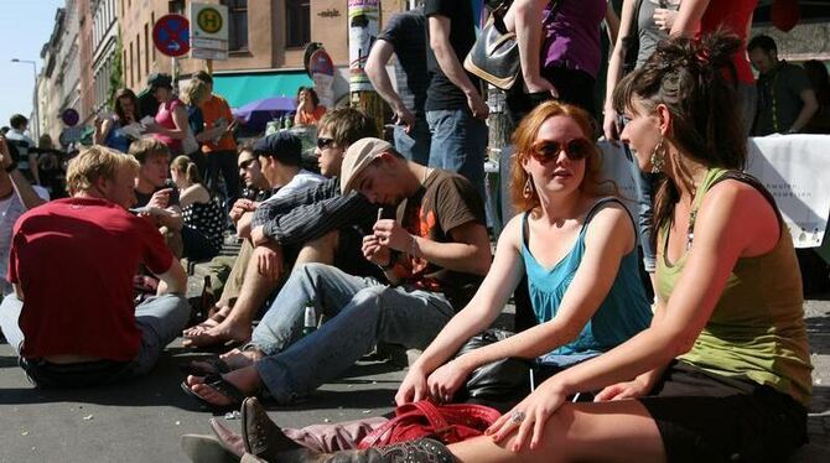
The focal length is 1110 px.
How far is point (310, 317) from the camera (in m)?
5.062
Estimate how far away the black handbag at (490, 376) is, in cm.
348.0
